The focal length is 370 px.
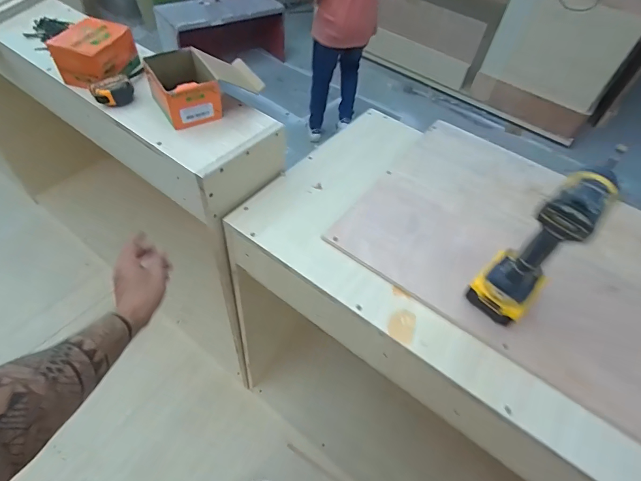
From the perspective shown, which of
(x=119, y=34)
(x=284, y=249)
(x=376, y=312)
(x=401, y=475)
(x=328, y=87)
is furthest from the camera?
(x=328, y=87)

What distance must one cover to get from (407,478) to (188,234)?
58.05 inches

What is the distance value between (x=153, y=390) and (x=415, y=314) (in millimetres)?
1210

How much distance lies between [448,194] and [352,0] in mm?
1537

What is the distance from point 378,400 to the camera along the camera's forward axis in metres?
1.311

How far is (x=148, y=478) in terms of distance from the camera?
48.38 inches

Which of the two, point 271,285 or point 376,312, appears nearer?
point 376,312

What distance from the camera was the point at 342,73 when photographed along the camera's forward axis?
224.8 cm

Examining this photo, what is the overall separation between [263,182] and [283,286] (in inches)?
8.32

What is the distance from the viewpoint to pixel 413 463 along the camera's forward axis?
4.083 ft

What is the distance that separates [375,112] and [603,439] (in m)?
0.754

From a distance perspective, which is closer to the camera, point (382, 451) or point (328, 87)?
point (382, 451)

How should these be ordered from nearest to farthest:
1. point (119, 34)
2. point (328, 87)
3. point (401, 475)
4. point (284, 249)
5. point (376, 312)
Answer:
point (376, 312), point (284, 249), point (119, 34), point (401, 475), point (328, 87)

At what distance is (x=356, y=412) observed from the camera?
4.271ft

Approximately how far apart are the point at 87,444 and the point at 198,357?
1.445 feet

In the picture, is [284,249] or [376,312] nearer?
[376,312]

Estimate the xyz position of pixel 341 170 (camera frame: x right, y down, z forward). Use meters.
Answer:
(0.044, -0.146, 0.764)

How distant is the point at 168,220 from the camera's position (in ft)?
6.310

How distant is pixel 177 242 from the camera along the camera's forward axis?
1936 millimetres

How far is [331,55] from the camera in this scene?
84.29 inches

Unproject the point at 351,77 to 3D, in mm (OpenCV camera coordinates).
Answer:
(190, -1000, 2261)

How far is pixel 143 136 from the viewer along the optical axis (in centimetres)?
64.7

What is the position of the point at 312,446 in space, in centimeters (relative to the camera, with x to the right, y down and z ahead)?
(-2.8, 70.8, 127.0)
